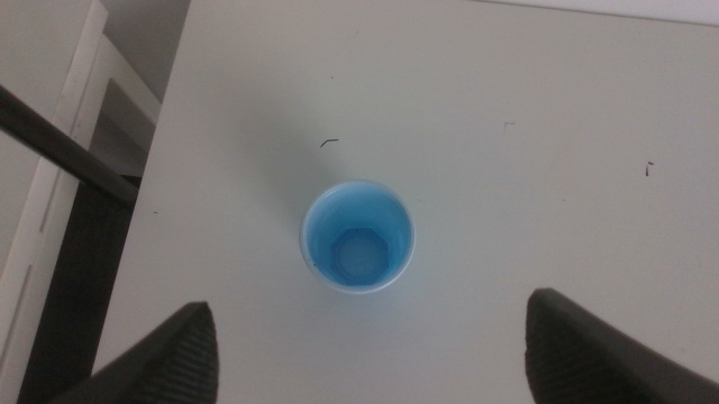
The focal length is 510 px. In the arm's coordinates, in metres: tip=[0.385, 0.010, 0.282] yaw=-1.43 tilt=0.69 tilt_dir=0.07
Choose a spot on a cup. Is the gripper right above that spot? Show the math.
Cup: at (357, 231)
Going straight down, the gripper lands at: (352, 362)
Error right in the picture ≈ 0.007 m
Error up in the picture ≈ 0.096 m
Picture right, in the arm's axes = (cos(yaw), sin(yaw)) = (cos(-1.43), sin(-1.43)) = (0.140, -0.990)
Picture up, in the arm's axes = (-sin(yaw), cos(yaw)) = (0.990, 0.140)
Move = error right × picture right + error up × picture up = 0.007 × (0.140, -0.990) + 0.096 × (0.990, 0.140) = (0.096, 0.007) m
Target = tip + move = (0.385, 0.010) + (0.096, 0.007) = (0.481, 0.017) m
Distance to move = √(0.096² + 0.007²) = 0.096 m
Lined up (within 0.02 m)? 0.096 ≥ 0.02, so no
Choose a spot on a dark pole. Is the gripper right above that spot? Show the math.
Dark pole: at (24, 124)
Going straight down, the gripper lands at: (352, 362)
Error right in the picture ≈ -0.176 m
Error up in the picture ≈ 0.125 m
Picture right, in the arm's axes = (cos(yaw), sin(yaw)) = (cos(-1.43), sin(-1.43)) = (0.140, -0.990)
Picture up, in the arm's axes = (-sin(yaw), cos(yaw)) = (0.990, 0.140)
Move = error right × picture right + error up × picture up = -0.176 × (0.140, -0.990) + 0.125 × (0.990, 0.140) = (0.099, 0.192) m
Target = tip + move = (0.385, 0.010) + (0.099, 0.192) = (0.484, 0.202) m
Distance to move = √(0.099² + 0.192²) = 0.216 m
Lined up (within 0.02 m)? 0.216 ≥ 0.02, so no
